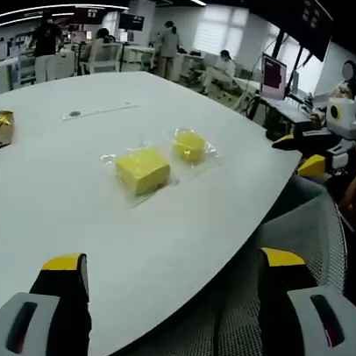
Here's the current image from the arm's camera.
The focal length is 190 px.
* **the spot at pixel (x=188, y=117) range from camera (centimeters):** 67
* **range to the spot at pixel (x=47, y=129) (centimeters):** 44
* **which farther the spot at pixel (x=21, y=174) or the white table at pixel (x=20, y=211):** spot at pixel (x=21, y=174)
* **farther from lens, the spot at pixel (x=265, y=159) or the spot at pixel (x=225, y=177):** spot at pixel (x=265, y=159)
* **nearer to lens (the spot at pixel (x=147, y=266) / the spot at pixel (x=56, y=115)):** spot at pixel (x=147, y=266)
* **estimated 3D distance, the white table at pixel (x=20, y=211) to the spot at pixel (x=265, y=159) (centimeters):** 67
